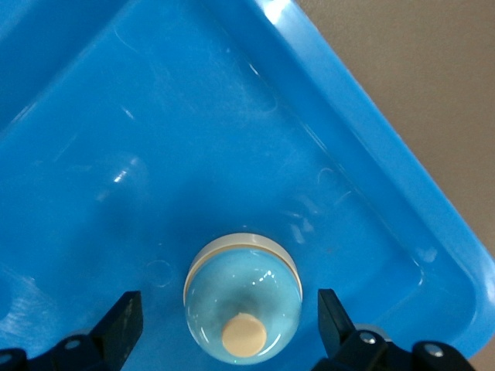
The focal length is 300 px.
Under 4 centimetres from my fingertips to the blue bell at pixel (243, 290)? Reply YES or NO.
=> YES.
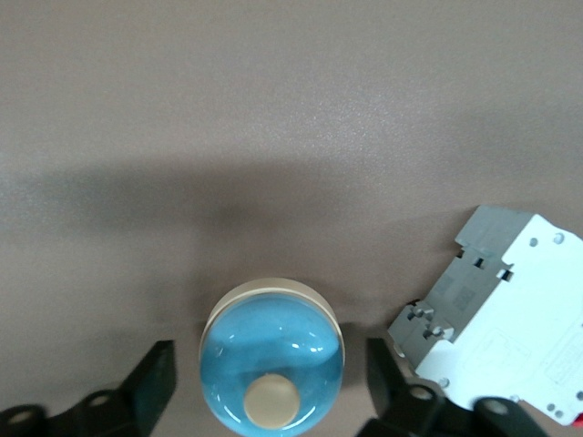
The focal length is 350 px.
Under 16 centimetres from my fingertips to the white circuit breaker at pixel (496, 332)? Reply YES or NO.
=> YES.
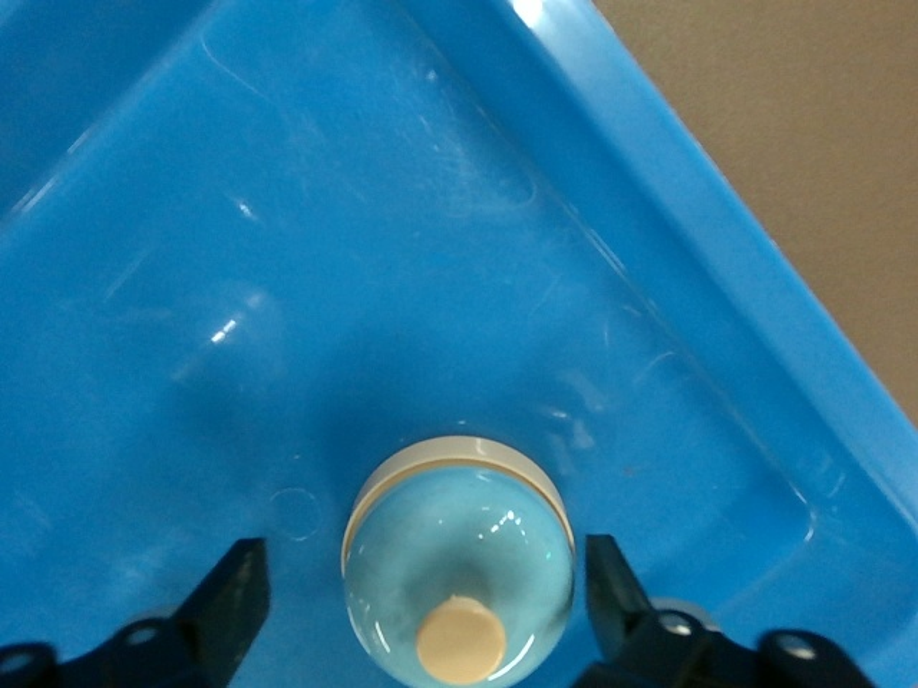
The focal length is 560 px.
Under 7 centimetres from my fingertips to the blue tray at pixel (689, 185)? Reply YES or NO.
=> NO.
